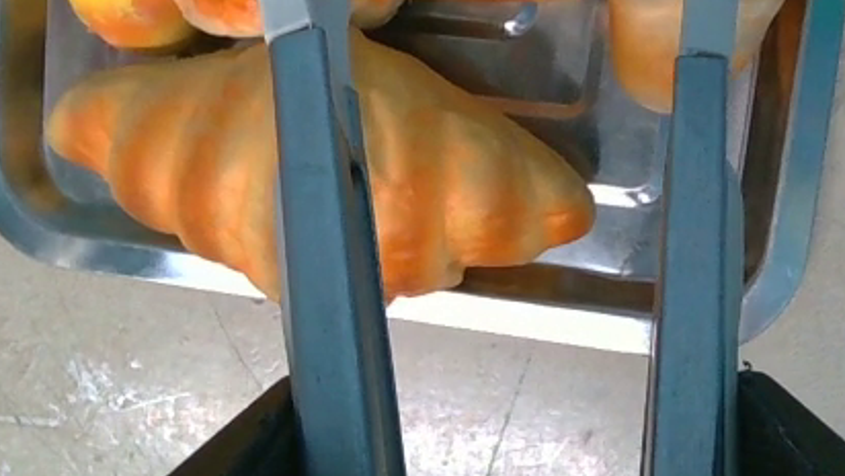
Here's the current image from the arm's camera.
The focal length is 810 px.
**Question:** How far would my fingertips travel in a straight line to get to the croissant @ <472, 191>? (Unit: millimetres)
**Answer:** 104

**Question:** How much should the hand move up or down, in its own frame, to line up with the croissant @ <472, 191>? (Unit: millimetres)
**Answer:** down by 29

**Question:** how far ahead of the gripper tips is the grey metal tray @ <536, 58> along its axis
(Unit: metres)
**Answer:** 0.154

